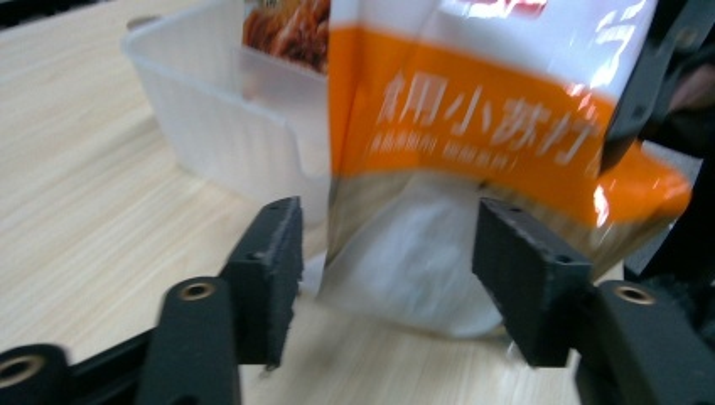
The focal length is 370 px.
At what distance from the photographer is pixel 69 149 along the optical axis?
268 mm

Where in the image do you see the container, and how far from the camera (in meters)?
[209,102], 0.192 meters

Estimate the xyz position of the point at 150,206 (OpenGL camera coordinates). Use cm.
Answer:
(-13.6, -0.3, -24.2)

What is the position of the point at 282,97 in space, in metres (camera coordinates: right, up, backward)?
(-0.058, 0.084, -0.291)

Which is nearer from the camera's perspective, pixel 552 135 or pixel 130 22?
pixel 552 135

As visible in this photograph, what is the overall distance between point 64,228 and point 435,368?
0.768ft

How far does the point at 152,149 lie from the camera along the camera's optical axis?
278mm

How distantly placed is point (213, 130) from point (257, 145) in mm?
31

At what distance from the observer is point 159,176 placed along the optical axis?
10.24 inches

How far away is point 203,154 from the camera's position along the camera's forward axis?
0.238 m

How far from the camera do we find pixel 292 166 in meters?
0.202

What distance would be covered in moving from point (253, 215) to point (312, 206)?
1.79 inches

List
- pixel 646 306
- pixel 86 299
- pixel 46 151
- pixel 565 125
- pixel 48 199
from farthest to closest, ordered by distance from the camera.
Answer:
pixel 46 151, pixel 48 199, pixel 86 299, pixel 565 125, pixel 646 306

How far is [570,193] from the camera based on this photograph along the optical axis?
0.115 m

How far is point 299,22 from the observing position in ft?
0.917

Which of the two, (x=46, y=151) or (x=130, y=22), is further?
(x=130, y=22)

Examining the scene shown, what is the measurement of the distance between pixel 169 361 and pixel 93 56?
417 mm

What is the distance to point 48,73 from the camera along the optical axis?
0.329 meters
